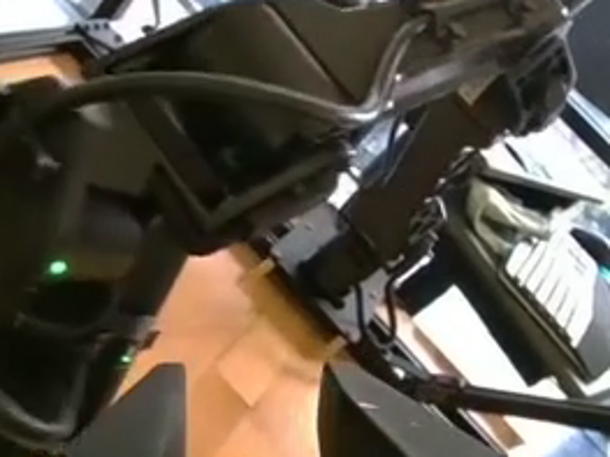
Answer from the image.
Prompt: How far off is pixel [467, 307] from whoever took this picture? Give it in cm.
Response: Close to 111.3 cm.

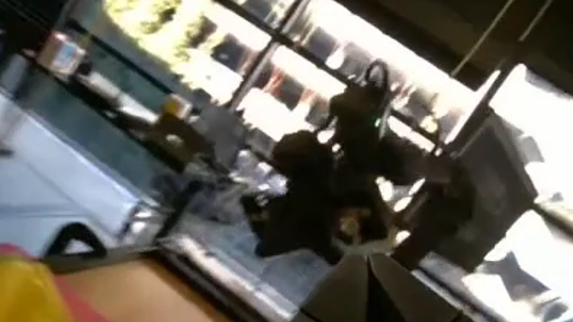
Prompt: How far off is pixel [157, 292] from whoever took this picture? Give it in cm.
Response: Close to 74.5 cm.

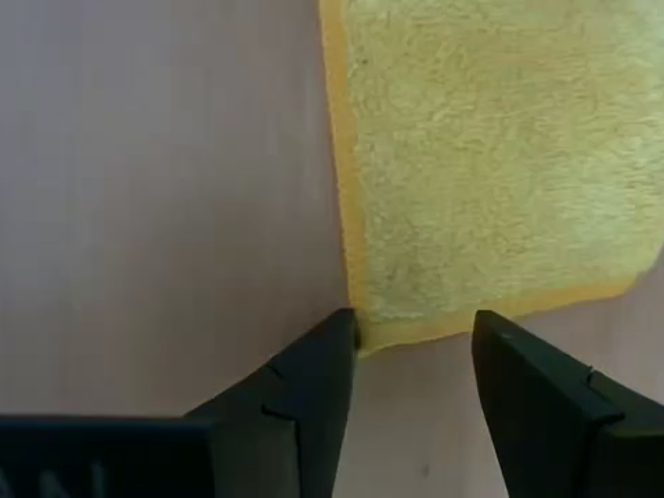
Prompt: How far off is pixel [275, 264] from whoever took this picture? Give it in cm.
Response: Close to 10.7 cm.

